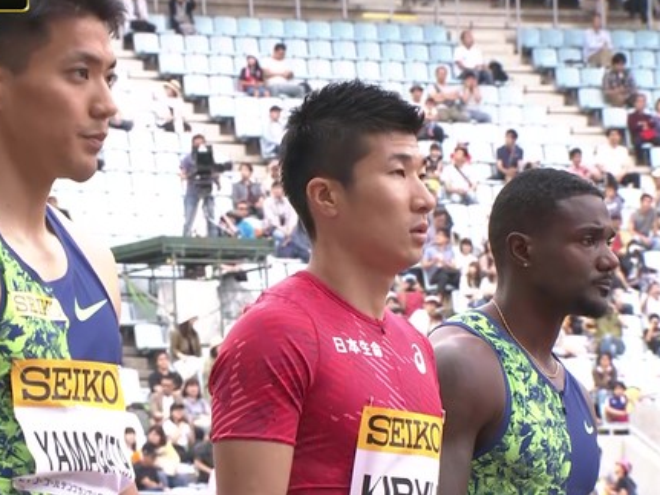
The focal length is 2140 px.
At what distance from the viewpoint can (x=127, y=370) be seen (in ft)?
60.6

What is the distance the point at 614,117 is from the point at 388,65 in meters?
2.92

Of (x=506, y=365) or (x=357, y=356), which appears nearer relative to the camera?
(x=357, y=356)

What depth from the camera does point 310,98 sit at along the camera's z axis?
5395 mm

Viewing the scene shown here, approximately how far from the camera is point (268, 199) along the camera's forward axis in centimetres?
2135

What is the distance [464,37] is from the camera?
27137 millimetres

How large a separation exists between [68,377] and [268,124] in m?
19.8

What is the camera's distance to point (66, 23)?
4394 millimetres

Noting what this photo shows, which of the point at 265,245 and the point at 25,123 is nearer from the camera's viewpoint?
the point at 25,123

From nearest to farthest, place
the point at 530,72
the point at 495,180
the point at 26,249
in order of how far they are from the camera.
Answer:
the point at 26,249 → the point at 495,180 → the point at 530,72

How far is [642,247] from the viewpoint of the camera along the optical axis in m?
22.7

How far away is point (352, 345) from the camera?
5124 mm

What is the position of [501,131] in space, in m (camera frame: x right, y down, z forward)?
(2.05, -1.39, 25.57)

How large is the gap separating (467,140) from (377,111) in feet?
64.1

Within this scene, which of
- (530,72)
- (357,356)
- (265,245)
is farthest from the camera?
(530,72)

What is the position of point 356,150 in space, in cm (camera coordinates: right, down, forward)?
(6, -24, 528)

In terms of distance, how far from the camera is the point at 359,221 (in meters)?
5.23

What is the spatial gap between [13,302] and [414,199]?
136 cm

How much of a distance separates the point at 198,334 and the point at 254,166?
4830mm

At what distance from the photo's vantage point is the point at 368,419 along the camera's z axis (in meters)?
5.03

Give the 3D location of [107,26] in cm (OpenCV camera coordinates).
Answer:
(-47, -46, 449)

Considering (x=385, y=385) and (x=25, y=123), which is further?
(x=385, y=385)

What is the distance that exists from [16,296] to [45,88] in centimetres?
44
